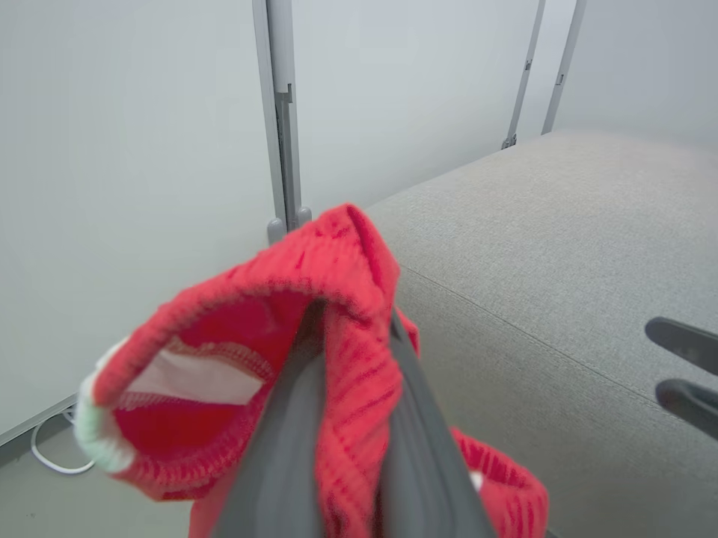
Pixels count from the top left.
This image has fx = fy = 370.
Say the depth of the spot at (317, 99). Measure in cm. 72.2 centimetres
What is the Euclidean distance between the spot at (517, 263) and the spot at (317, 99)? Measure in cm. 51.8 centimetres
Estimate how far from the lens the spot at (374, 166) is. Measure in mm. 938 millimetres
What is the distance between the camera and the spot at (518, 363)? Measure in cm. 37.8 centimetres
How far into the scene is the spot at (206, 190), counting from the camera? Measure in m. 0.639 metres
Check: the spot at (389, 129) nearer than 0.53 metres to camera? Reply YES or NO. NO
